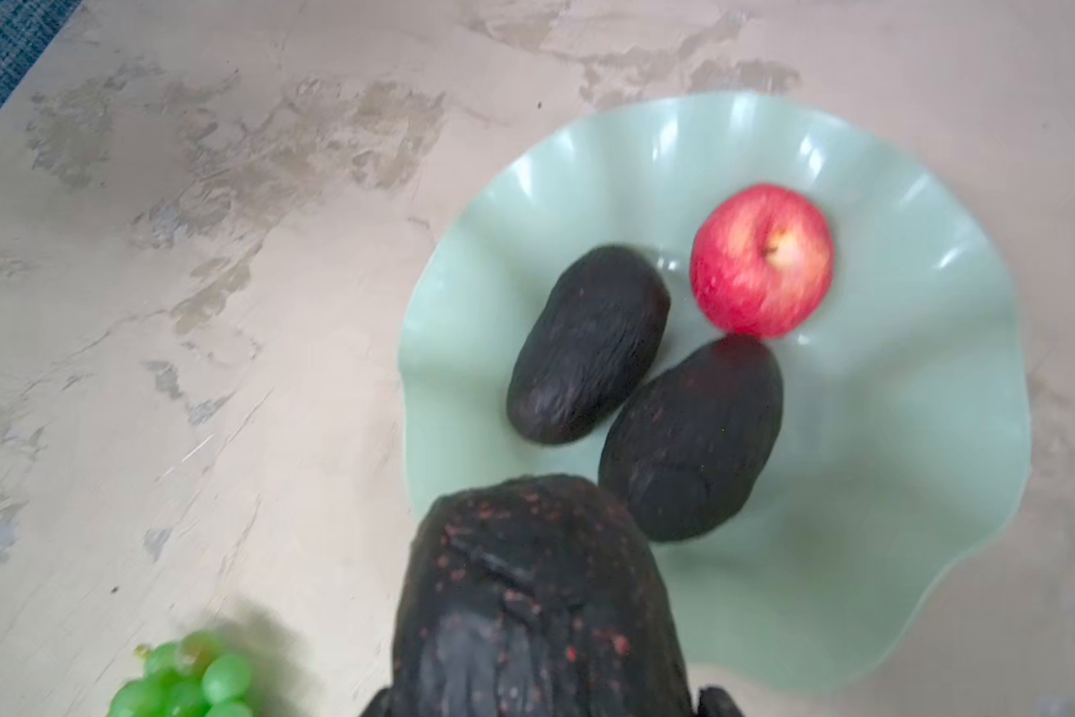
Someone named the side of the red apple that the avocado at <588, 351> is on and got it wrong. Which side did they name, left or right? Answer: right
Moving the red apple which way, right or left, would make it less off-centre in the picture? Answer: left
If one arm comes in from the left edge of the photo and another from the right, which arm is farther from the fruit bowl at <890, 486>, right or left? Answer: left
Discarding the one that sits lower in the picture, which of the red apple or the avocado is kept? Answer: the red apple
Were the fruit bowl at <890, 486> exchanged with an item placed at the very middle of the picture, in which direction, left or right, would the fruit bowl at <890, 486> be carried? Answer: left
